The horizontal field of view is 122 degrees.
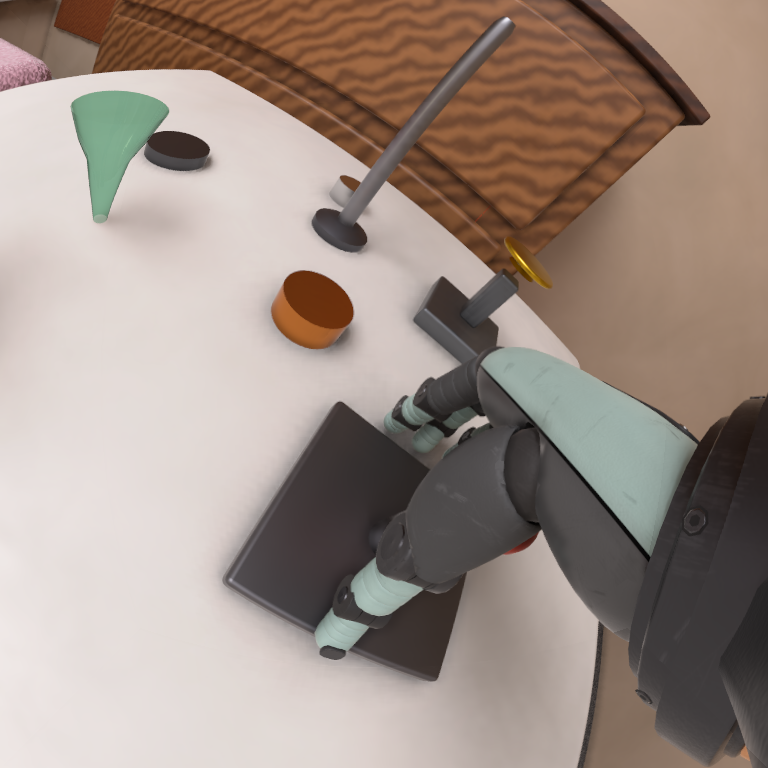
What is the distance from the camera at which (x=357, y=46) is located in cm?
39.7

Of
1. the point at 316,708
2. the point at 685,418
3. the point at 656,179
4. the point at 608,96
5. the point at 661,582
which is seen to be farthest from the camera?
the point at 685,418

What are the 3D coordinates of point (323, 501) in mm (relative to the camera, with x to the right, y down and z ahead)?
(-27, 52, 152)

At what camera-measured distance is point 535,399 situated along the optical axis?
0.079m

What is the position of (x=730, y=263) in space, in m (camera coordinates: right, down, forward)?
(1.111, -0.386, 0.728)

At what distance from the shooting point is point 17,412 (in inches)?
3.71

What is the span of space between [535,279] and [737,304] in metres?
1.224

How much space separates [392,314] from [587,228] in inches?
37.12

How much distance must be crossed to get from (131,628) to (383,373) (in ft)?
0.661

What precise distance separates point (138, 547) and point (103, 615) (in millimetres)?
32

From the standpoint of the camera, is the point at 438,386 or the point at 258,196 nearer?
the point at 438,386

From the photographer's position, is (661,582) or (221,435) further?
(221,435)

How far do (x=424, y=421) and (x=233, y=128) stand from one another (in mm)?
395

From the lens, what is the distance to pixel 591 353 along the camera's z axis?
1.118 m

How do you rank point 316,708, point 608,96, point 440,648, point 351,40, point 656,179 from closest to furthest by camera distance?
point 316,708 < point 440,648 < point 608,96 < point 351,40 < point 656,179

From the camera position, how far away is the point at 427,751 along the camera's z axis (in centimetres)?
11.0

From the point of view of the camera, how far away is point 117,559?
97 mm

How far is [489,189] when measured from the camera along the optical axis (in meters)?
0.494

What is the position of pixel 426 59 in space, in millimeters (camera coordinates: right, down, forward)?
(64, -492, 389)

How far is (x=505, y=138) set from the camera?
43.5cm

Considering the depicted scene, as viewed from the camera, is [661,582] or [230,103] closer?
[661,582]

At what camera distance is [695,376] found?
99.3cm

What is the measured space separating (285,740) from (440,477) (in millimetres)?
130
